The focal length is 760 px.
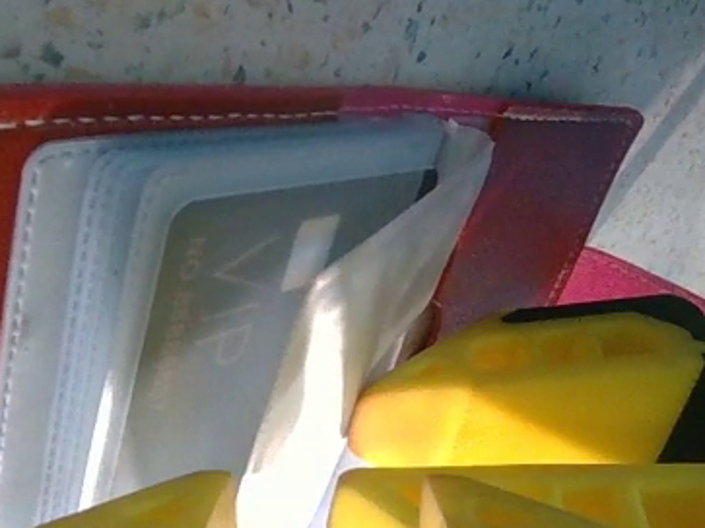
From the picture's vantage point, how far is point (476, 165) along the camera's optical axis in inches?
5.25

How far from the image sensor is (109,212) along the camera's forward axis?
0.08m

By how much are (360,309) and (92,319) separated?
0.159ft

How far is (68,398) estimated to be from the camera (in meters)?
0.09

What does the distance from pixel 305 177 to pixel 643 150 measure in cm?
14.9

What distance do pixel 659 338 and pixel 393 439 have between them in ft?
0.17

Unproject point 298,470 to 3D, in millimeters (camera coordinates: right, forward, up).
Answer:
(-10, 135, -37)

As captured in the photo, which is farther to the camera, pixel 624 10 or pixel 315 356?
pixel 624 10

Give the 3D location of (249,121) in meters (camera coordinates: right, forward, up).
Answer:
(-0.013, 0.094, 0.018)

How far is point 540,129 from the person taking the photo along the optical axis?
149mm

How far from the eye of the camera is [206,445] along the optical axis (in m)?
0.11

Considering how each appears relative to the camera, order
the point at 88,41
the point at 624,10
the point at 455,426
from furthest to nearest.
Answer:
the point at 624,10, the point at 455,426, the point at 88,41

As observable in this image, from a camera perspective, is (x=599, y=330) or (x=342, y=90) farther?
(x=599, y=330)

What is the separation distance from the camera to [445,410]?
0.14m

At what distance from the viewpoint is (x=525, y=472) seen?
11.7cm

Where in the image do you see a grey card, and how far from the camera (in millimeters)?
(202, 340), 99 millimeters

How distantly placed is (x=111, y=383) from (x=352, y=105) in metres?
0.05

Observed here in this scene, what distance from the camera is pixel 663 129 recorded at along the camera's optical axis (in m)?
0.22
